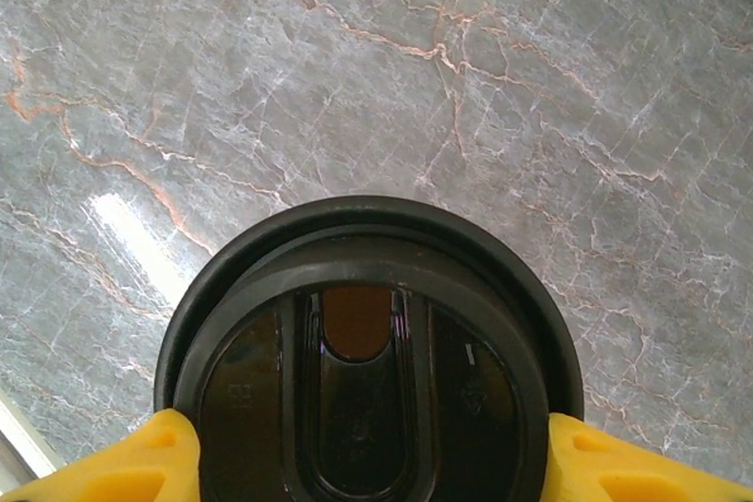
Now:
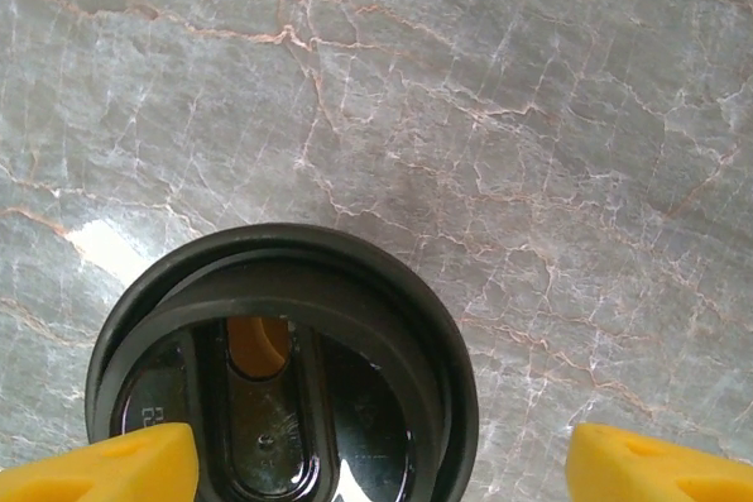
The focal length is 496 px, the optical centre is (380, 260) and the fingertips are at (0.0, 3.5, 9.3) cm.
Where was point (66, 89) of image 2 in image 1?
[204, 56]
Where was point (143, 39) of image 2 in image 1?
[294, 25]
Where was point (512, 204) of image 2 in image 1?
[621, 266]
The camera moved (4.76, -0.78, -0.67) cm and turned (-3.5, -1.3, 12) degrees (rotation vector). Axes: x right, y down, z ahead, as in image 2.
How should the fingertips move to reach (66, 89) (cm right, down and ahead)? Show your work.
Same point in image 1: (204, 56)
Lens distortion: small
With the camera's turn undone = (204, 56) rotated by (3.5, 1.3, -12) degrees = (170, 63)
Parallax in x = 170 − 66 = 104 px
Pixels from centre = 170 − 380 = -210 px
Depth = (focal length × move right − pixels from centre × move ahead) ÷ parallax = (496 × 4.76 − (-210) × (-0.67)) ÷ 104 = (2360.96 − 140.7) ÷ 104 = 2220.26 ÷ 104 = 21.3 cm
Right of the camera ≈ -13.7 cm
Down from the camera ≈ -7.4 cm
From the fingertips = (right, down, depth) − fingertips = (-13.7, -7.4, 21.3) − (0.0, 3.5, 9.3) = (-13.7, -10.9, 12.0) cm
Is that point where the fingertips would close? no
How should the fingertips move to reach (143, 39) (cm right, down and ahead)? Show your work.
Same point in image 1: (294, 25)
Lens distortion: small
With the camera's turn undone = (294, 25) rotated by (3.5, 1.3, -12) degrees = (252, 11)
Parallax in x = 252 − 143 = 109 px
Pixels from centre = 252 − 380 = -128 px
Depth = (focal length × move right − pixels from centre × move ahead) ÷ parallax = (496 × 4.76 − (-128) × (-0.67)) ÷ 109 = (2360.96 − 85.76) ÷ 109 = 2275.2 ÷ 109 = 20.9 cm
Right of the camera ≈ -10.1 cm
Down from the camera ≈ -9.4 cm
From the fingertips = (right, down, depth) − fingertips = (-10.1, -9.4, 20.9) − (0.0, 3.5, 9.3) = (-10.1, -12.9, 11.6) cm
Is that point where the fingertips would close? no
